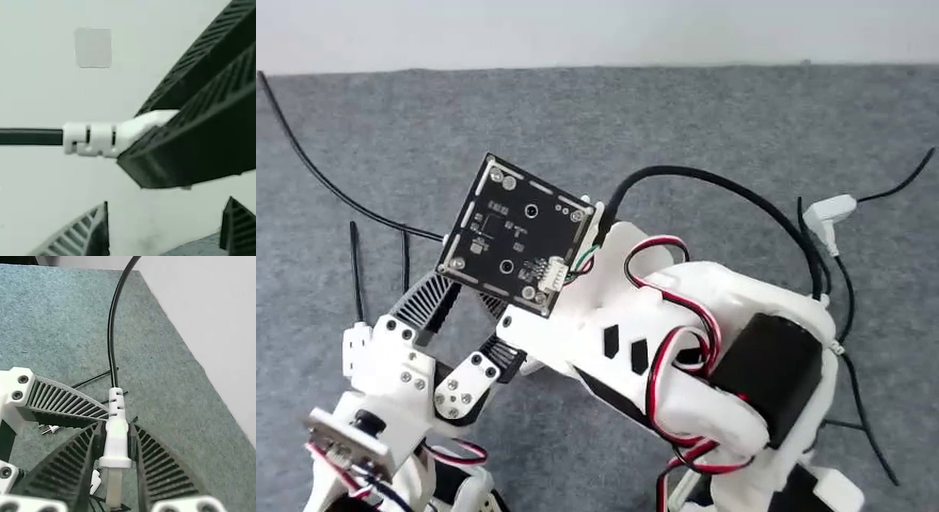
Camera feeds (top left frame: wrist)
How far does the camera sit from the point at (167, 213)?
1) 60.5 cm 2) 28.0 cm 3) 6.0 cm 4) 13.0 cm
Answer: 1) 60.5 cm
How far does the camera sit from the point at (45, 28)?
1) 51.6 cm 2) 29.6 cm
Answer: 1) 51.6 cm
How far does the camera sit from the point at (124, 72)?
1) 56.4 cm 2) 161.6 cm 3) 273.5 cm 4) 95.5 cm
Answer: 1) 56.4 cm
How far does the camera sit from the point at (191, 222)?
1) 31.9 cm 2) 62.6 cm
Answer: 2) 62.6 cm
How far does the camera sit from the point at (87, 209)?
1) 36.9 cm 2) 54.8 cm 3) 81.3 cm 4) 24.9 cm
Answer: 2) 54.8 cm
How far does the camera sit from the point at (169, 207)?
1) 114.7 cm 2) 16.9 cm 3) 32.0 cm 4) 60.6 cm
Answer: 4) 60.6 cm
